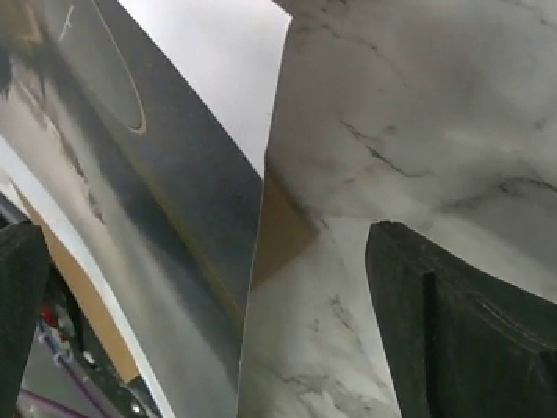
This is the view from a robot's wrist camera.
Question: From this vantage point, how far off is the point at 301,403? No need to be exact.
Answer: 27 centimeters

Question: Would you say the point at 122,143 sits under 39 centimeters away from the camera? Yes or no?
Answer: yes

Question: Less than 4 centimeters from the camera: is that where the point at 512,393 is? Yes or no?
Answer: no

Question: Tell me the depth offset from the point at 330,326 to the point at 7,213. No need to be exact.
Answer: 33 centimeters

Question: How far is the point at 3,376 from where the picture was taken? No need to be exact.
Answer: 12 centimeters

